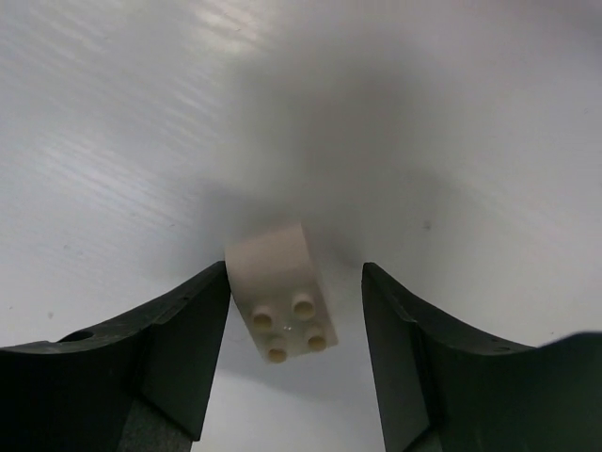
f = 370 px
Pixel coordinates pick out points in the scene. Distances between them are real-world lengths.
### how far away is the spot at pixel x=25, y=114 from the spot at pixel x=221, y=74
I get 6.7cm.

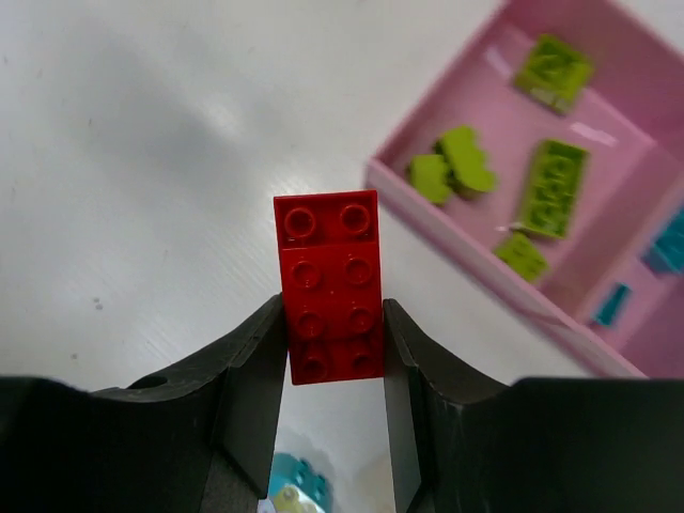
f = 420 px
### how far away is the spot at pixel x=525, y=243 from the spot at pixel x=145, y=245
I get 26.2cm.

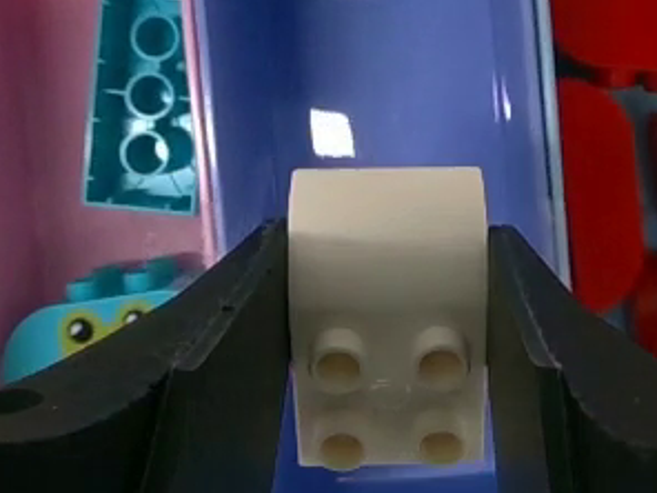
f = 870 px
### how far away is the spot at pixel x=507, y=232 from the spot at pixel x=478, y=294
I get 1.1cm.

